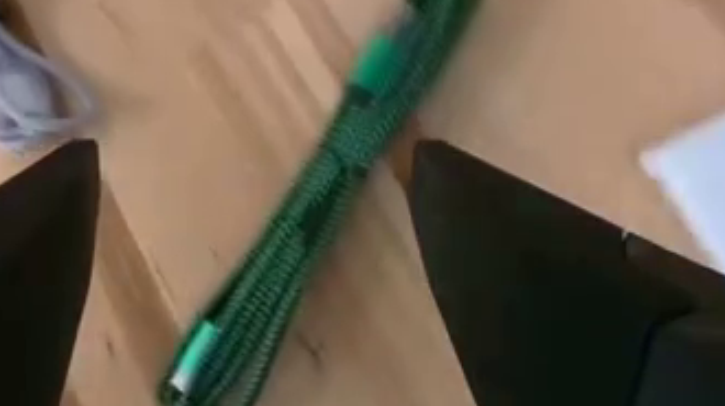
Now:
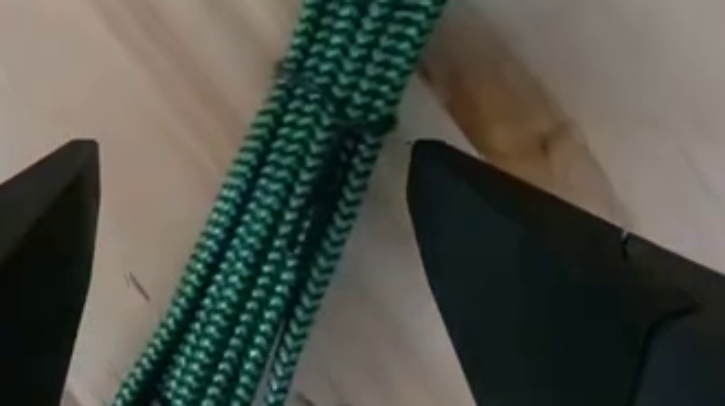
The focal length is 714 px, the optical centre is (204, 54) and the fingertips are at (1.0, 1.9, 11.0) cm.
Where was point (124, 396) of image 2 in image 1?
[199, 313]
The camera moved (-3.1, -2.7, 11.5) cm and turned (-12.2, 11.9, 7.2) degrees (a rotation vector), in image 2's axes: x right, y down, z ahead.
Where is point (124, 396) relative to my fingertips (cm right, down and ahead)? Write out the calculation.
In image 1: (199, 313)
Lens distortion: small
With the camera's turn undone = (199, 313) rotated by (12.2, -11.9, -7.2) degrees = (75, 162)
Disparity in y = 162 - 396 = -234 px
Pixels from centre = 162 - 54 = 108 px
Depth = (focal length * move down - pixels from centre * move ahead) / disparity = (714 * (-2.7) - 108 * 11.5) / (-234) = (-1927.8 - 1242) / (-234) = -3169.8 / (-234) = 13.5 cm
Right of the camera = (x - centre x) * depth / focal length = (124 - 204) * 13.5 / 714 = -1.5 cm
Down from the camera = (y - centre y) * depth / focal length = (396 - 54) * 13.5 / 714 = 6.5 cm
From the fingertips = (right, down, depth) - fingertips = (-1.5, 6.5, 13.5) - (1.0, 1.9, 11.0) = (-2.5, 4.6, 2.5) cm
Between the fingers? no
